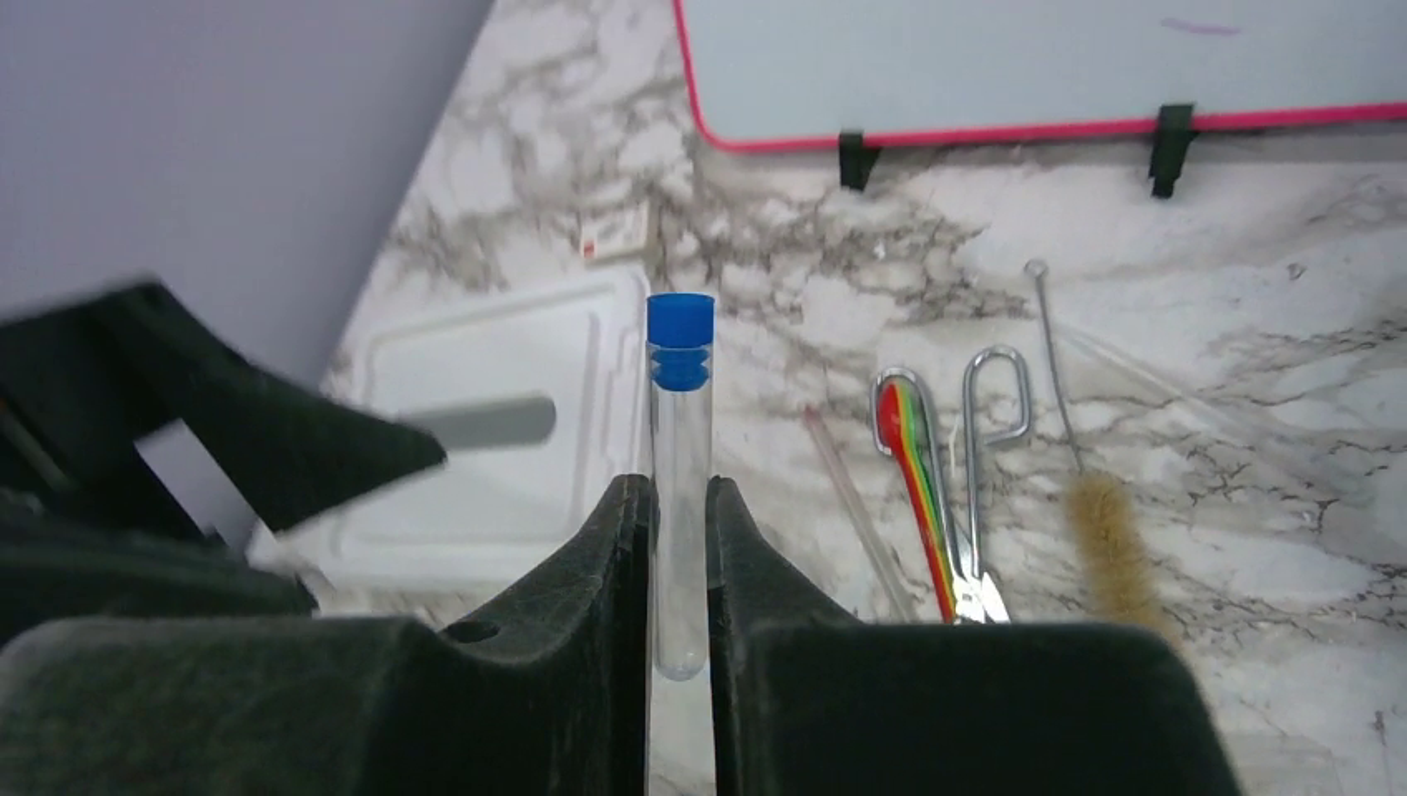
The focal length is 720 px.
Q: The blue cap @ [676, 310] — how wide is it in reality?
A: approx. 1.2 centimetres
